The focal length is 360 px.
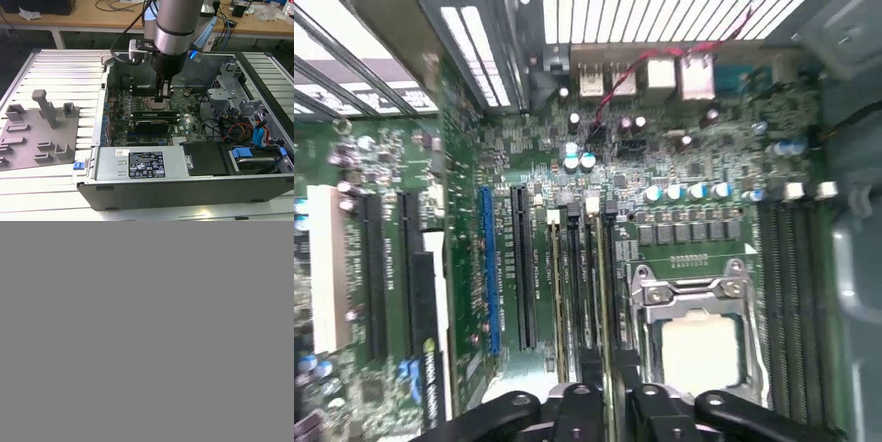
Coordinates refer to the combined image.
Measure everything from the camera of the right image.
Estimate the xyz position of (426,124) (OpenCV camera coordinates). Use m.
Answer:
(-0.092, -0.057, 0.206)

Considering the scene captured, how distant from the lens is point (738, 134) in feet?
0.718

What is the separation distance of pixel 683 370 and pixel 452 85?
0.186 metres

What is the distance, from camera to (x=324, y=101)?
17.7cm

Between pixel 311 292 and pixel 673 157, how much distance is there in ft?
0.707

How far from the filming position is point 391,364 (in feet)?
0.653

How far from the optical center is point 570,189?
0.688ft

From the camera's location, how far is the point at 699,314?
0.206 meters

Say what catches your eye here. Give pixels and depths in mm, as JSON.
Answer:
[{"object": "processor socket", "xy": [697, 336], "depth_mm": 205}, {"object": "white end clips", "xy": [590, 206], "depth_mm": 192}, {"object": "motherboard", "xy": [689, 157], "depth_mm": 216}]

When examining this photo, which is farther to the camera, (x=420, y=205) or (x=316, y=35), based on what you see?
(x=420, y=205)

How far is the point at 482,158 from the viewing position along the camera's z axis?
20.6 cm

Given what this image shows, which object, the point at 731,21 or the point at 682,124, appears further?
the point at 682,124

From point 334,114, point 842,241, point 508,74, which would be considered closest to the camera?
point 508,74

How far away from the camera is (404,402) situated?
199mm

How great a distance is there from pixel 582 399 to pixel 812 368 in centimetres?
17.6

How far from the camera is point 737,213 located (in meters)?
0.216

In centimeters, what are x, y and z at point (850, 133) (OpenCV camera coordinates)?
(14.7, -5.1, 20.1)

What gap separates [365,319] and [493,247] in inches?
3.12
